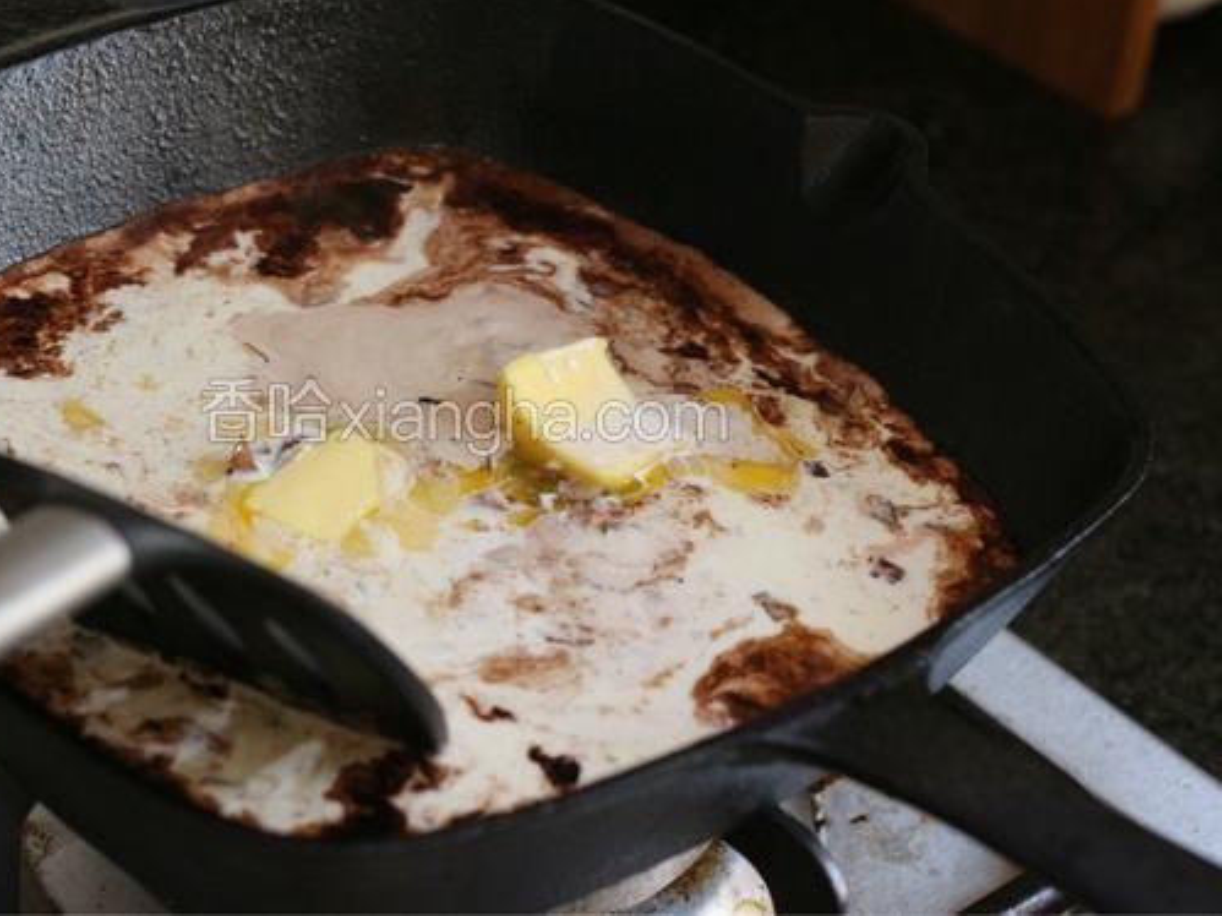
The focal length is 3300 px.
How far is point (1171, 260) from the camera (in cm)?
88.0
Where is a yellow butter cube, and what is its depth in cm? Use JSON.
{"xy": [576, 415], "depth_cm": 65.4}
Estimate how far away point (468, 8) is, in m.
0.74
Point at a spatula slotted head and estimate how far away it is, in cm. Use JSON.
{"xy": [236, 613], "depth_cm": 55.6}
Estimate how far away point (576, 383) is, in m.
0.66
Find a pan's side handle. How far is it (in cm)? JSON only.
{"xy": [3, 20], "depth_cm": 71.1}
